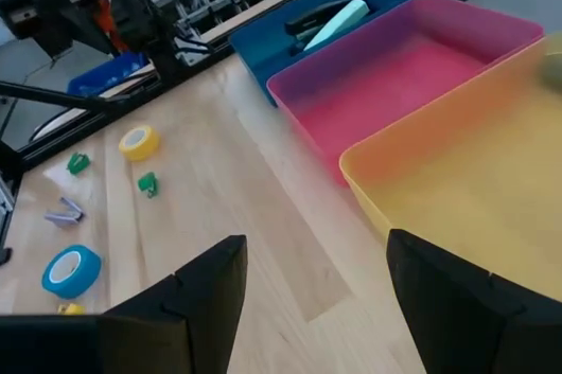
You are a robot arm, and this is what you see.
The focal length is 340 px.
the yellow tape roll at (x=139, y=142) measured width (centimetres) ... 5.9
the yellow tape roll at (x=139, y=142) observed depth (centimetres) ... 54.2
